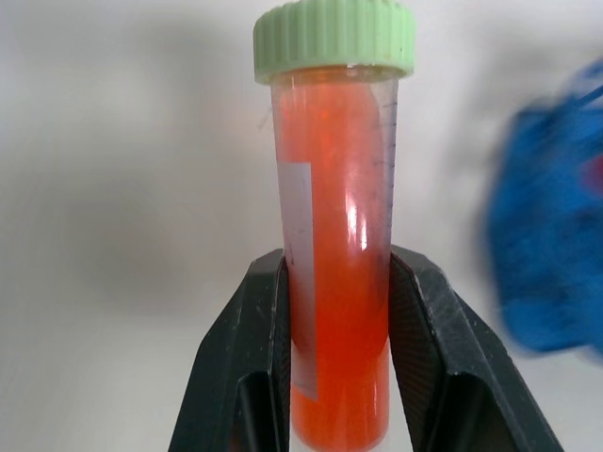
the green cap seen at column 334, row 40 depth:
2.5 in
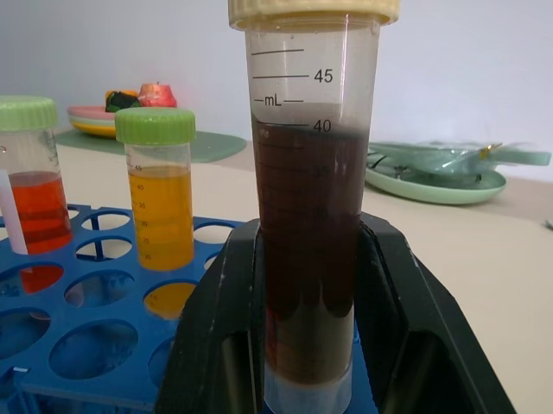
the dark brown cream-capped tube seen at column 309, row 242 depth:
3.0 in
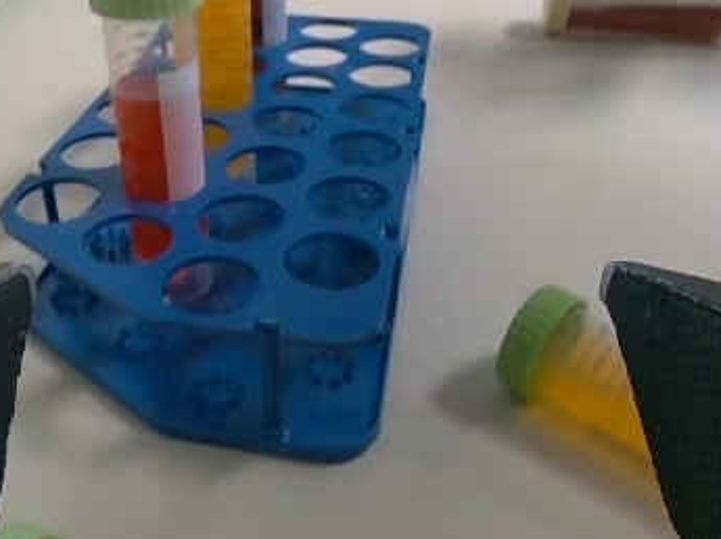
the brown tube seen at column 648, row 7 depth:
19.7 in
